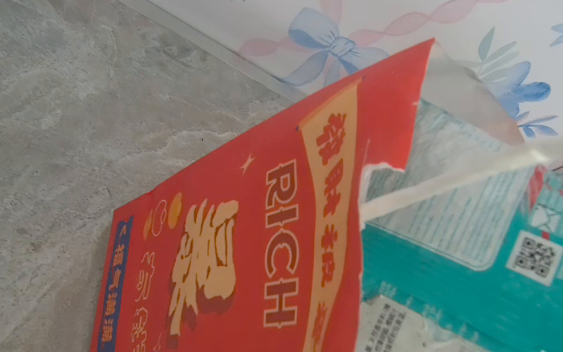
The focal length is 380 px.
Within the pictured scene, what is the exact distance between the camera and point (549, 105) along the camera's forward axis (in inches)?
22.08

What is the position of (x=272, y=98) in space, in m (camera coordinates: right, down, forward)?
(-0.008, -0.088, 0.497)

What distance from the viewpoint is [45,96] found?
34.2cm

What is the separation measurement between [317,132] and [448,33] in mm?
432

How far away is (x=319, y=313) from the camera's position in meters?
0.091

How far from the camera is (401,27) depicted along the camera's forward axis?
471 mm

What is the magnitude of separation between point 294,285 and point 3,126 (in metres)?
0.302

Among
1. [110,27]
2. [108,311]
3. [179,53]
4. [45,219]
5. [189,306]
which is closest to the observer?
[189,306]

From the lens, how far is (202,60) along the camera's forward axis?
0.452 metres

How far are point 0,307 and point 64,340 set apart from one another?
0.043 metres

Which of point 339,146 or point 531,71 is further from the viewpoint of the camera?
point 531,71

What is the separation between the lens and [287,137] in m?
0.137

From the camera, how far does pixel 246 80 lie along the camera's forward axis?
1.579 feet

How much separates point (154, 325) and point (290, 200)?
0.368 ft

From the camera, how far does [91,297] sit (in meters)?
0.299

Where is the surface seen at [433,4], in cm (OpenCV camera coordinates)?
(18.0, -18.5, 44.5)

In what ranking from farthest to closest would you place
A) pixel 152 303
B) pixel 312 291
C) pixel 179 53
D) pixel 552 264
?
pixel 179 53, pixel 152 303, pixel 552 264, pixel 312 291

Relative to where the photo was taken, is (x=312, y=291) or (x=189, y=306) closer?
(x=312, y=291)

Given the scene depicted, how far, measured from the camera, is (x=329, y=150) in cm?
11.4

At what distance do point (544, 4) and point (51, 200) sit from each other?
21.20 inches

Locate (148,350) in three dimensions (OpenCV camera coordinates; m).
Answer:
(-0.063, 0.080, 0.188)

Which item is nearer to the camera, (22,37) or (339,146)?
(339,146)

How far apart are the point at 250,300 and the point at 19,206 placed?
0.251 meters
